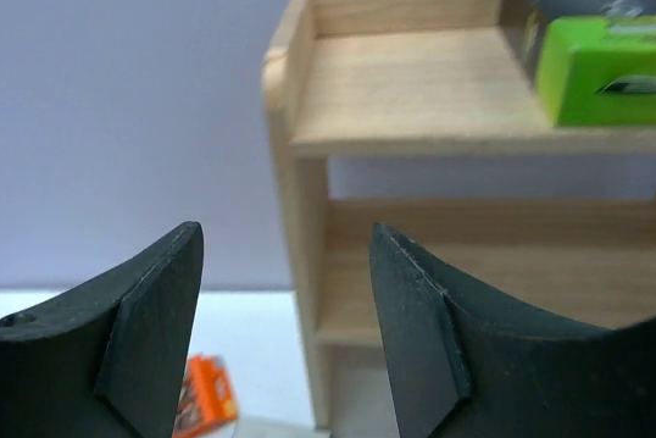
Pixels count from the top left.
What left-right shift would put the TCP in line with the box at x=590, y=28, in metres?
0.19 m right
Ignoring left-right and up-down, how far ahead of the fingers along the approach axis is the box at x=590, y=28, in metres?
roughly 0.17 m
